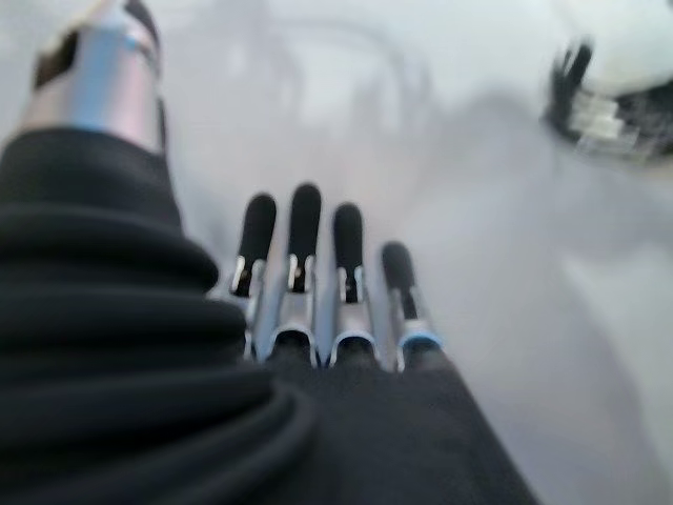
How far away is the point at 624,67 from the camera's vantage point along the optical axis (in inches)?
6.17

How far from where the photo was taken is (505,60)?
16.1 cm

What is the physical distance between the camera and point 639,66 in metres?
0.157

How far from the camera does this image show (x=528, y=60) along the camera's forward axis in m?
0.160
